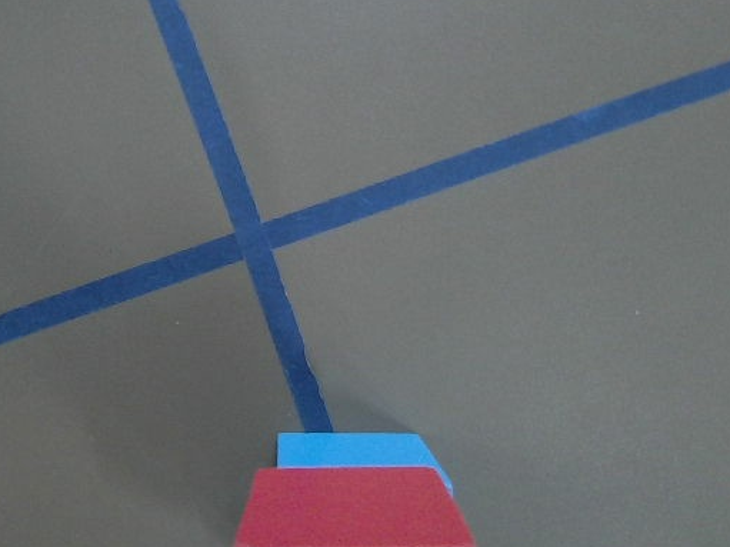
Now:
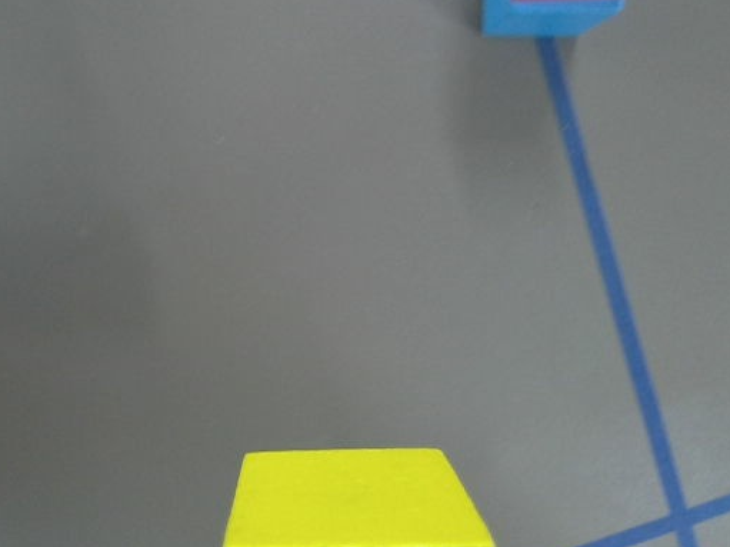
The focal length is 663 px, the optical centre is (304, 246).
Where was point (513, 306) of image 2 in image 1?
out of view
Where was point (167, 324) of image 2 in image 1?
out of view
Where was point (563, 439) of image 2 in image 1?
out of view
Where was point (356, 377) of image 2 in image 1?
out of view
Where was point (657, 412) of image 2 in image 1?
out of view
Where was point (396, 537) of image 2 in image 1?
moved
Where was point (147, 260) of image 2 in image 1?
out of view
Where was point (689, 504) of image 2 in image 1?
out of view
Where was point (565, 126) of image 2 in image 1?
out of view
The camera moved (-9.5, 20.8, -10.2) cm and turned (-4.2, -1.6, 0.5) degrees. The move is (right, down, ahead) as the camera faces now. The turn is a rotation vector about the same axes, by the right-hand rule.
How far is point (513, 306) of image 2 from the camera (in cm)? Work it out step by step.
Same point in image 1: out of view, so can't triangulate
Depth ≈ 35.9 cm
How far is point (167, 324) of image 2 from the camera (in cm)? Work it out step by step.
Same point in image 1: out of view, so can't triangulate
Depth ≈ 35.9 cm
